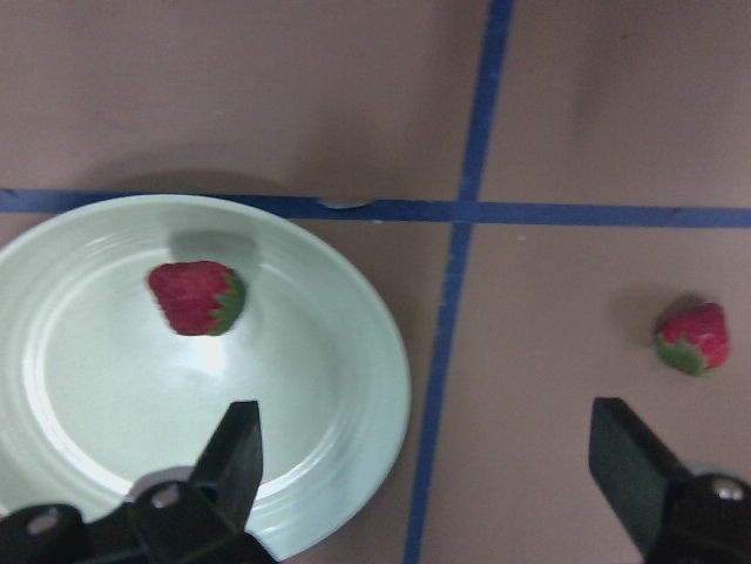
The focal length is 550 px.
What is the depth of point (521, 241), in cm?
25.1
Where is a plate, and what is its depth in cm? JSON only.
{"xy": [113, 398], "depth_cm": 25.2}
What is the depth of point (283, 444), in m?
0.27
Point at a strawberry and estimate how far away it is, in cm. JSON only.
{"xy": [200, 294], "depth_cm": 21.3}
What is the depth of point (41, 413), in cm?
24.7
